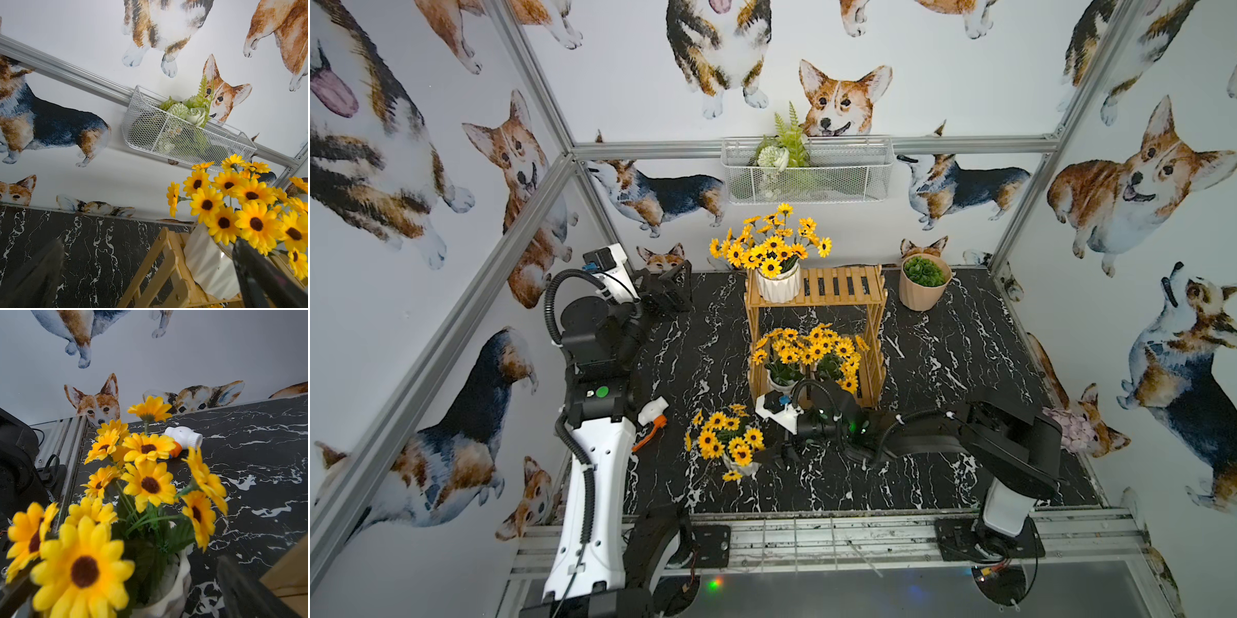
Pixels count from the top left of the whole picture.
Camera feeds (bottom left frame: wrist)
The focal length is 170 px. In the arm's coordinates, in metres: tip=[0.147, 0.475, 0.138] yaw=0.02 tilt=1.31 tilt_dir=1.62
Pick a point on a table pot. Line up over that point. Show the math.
Table pot: at (167, 587)
Going straight down, the gripper lands at: (142, 593)
Gap right in the picture ≈ 0.019 m
Gap up in the picture ≈ 0.004 m
Picture right, in the arm's axes = (cos(yaw), sin(yaw)) = (cos(0.02), sin(0.02)) = (1.000, 0.020)
Picture up, in the arm's axes = (-sin(yaw), cos(yaw)) = (-0.020, 1.000)
Move = gap right × picture right + gap up × picture up = 0.019 × (1.000, 0.020) + 0.004 × (-0.020, 1.000) = (0.019, 0.004) m
Goal = tip + move = (0.147, 0.475) + (0.019, 0.004) = (0.166, 0.479) m
Distance to move = √(0.019² + 0.004²) = 0.019 m
Lined up to begin with (within 0.02 m)? 0.019 < 0.02, so yes
